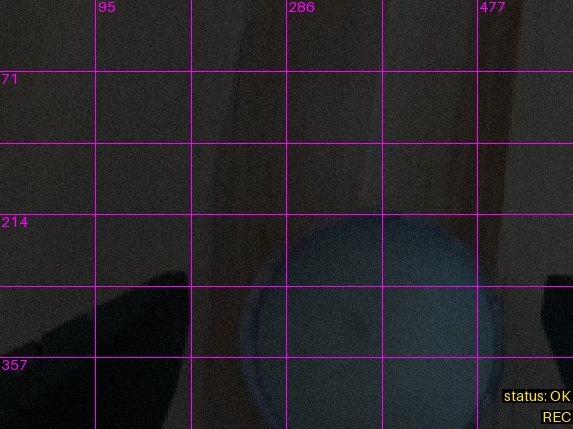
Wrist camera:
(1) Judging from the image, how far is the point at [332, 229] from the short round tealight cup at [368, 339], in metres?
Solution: 0.028
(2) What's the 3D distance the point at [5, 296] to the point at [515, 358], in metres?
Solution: 0.145
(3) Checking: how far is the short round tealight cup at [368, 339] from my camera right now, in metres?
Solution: 0.132
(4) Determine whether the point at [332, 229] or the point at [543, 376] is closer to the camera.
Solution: point at [332, 229]
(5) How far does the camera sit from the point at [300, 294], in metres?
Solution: 0.130
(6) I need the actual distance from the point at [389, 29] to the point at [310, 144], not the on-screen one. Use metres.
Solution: 0.046
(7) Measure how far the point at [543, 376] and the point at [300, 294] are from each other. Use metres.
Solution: 0.082
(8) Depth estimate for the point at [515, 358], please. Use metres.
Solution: 0.158
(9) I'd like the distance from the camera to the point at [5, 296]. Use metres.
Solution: 0.156
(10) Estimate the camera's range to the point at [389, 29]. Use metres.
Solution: 0.175
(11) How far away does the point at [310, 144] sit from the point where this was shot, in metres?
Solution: 0.167
